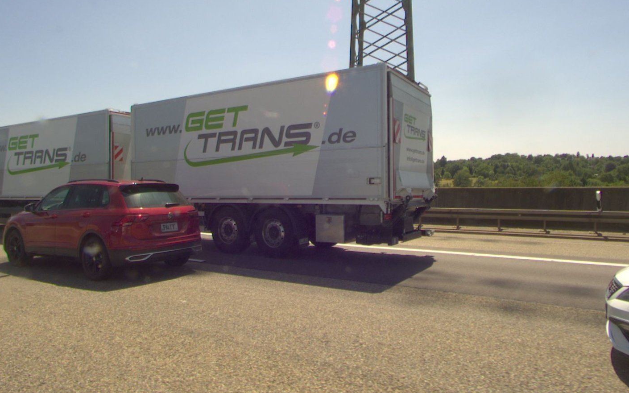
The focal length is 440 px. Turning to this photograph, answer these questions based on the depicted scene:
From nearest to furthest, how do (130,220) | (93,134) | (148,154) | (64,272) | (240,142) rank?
(130,220)
(64,272)
(240,142)
(148,154)
(93,134)

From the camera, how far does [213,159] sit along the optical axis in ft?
33.4

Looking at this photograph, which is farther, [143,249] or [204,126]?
[204,126]

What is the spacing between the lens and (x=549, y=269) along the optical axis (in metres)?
8.23

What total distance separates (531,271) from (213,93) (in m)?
7.52

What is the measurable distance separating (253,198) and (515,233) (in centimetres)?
855

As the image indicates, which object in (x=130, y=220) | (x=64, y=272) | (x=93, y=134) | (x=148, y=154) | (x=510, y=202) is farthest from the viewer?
(x=510, y=202)

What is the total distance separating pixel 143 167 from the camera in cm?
1157

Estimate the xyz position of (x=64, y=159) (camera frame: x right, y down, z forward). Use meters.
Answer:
(-7.70, -1.11, 13.44)

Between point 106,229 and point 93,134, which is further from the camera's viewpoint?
point 93,134

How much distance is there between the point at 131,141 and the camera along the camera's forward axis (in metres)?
11.7

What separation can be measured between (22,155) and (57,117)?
252cm

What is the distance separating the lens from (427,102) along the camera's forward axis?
9.99m

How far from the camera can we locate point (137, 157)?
1158 centimetres

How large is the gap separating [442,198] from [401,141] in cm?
849

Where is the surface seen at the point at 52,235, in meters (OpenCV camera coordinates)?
(-4.67, 0.67, 7.82)

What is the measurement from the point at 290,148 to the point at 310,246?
3235 millimetres

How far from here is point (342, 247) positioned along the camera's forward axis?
441 inches

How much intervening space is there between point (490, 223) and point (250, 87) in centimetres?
1007

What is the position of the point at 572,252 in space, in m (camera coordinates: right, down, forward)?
(6.03, 1.26, 10.31)

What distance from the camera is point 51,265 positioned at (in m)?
8.60

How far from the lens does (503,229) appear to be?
47.2ft
